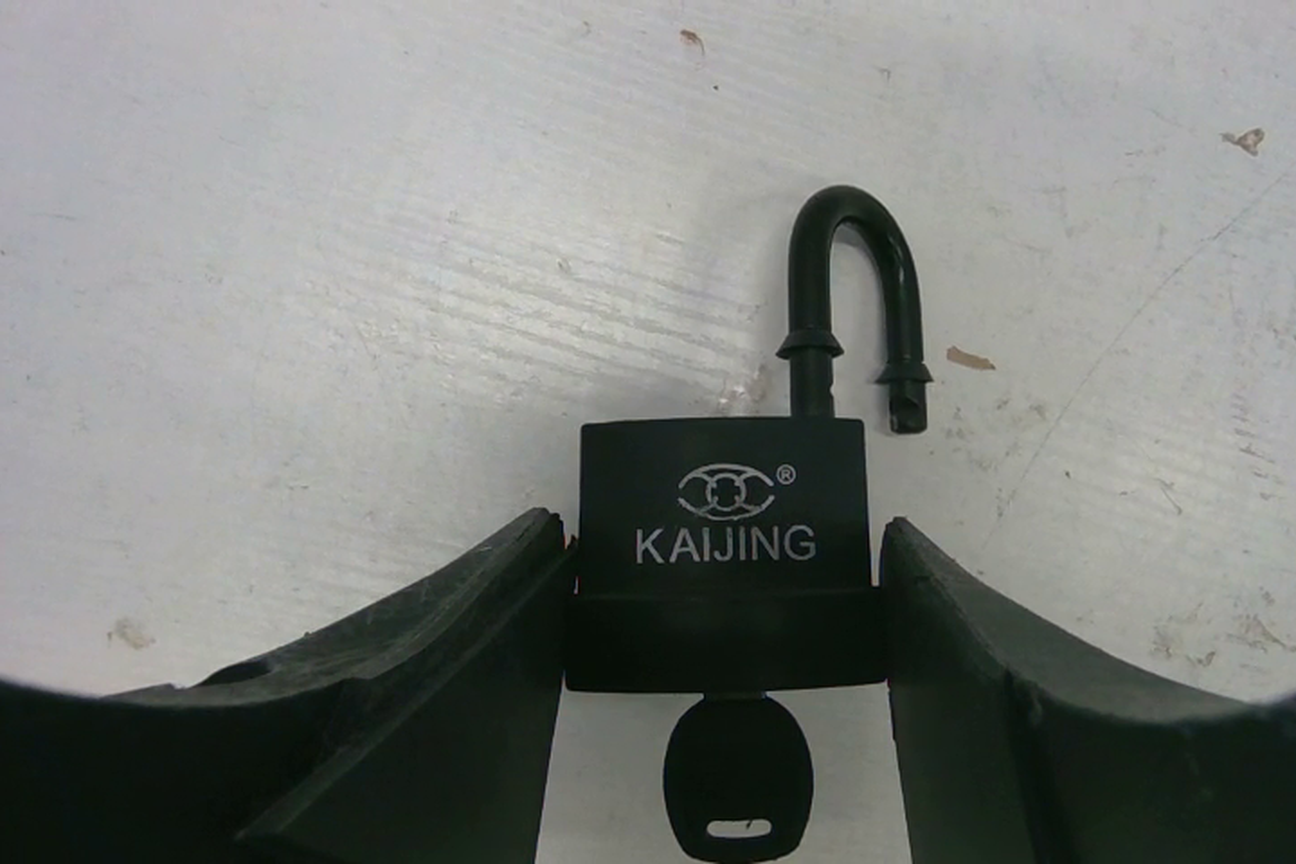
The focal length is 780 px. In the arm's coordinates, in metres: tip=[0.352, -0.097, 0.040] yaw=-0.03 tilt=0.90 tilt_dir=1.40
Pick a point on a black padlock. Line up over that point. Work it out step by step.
Black padlock: at (724, 522)
Spot straight below the gripper: (723, 529)
Gap right in the picture ~ -0.002 m
Gap up in the picture ~ 0.003 m
Picture right, in the arm's axes = (cos(yaw), sin(yaw)) = (cos(-0.03), sin(-0.03)) = (1.000, -0.030)
Picture up, in the arm's axes = (-sin(yaw), cos(yaw)) = (0.030, 1.000)
Move = gap right * picture right + gap up * picture up = -0.002 * (1.000, -0.030) + 0.003 * (0.030, 1.000) = (-0.002, 0.003) m
Target = tip + move = (0.352, -0.097) + (-0.002, 0.003) = (0.350, -0.094) m
Length of the move = sqrt((-0.002)**2 + 0.003**2) = 0.004 m
Lined up before moving (within 0.02 m)? 0.004 < 0.02, so yes
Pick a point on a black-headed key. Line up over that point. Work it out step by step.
Black-headed key: at (737, 778)
Spot straight below the gripper: (723, 529)
Gap right in the picture ~ 0.000 m
Gap up in the picture ~ -0.042 m
Picture right, in the arm's axes = (cos(yaw), sin(yaw)) = (cos(-0.03), sin(-0.03)) = (1.000, -0.030)
Picture up, in the arm's axes = (-sin(yaw), cos(yaw)) = (0.030, 1.000)
Move = gap right * picture right + gap up * picture up = 0.000 * (1.000, -0.030) + (-0.042) * (0.030, 1.000) = (-0.001, -0.042) m
Target = tip + move = (0.352, -0.097) + (-0.001, -0.042) = (0.351, -0.139) m
Length of the move = sqrt((-0.001)**2 + (-0.042)**2) = 0.042 m
Lined up before moving (within 0.02 m)? 0.042 >= 0.02, so no
